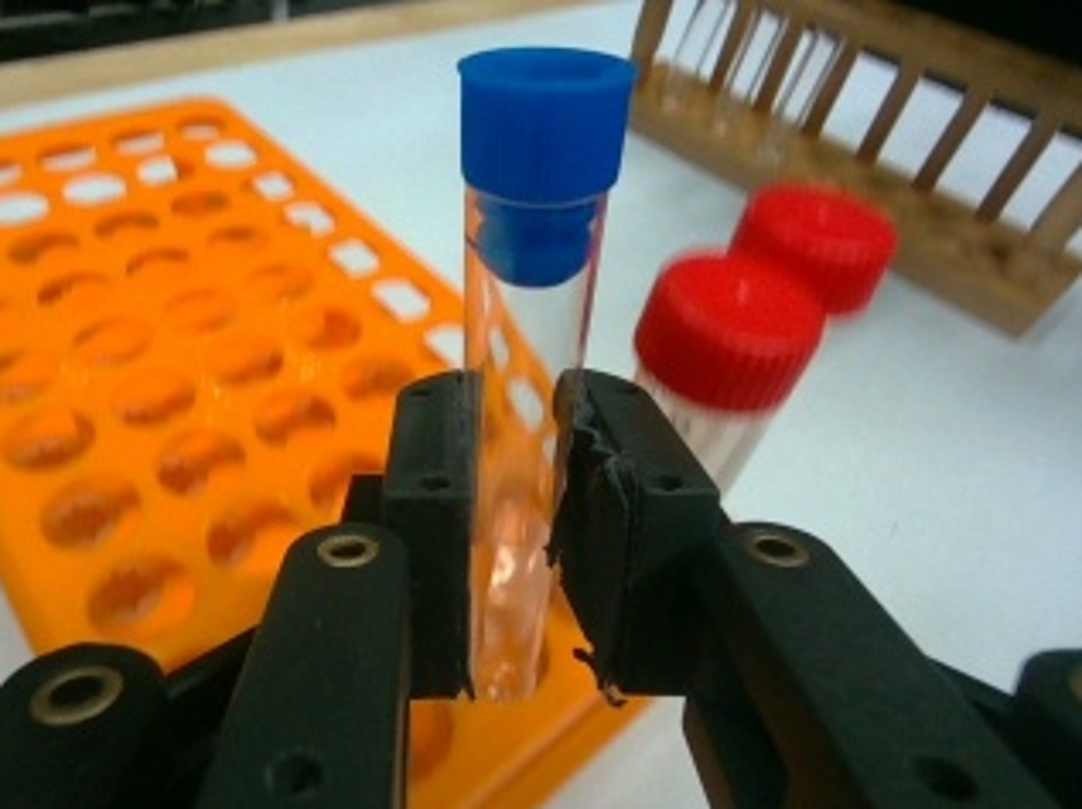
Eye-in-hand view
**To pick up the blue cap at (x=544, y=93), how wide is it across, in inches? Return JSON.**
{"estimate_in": 0.5}

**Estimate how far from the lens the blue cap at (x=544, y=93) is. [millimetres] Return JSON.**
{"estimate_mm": 56}

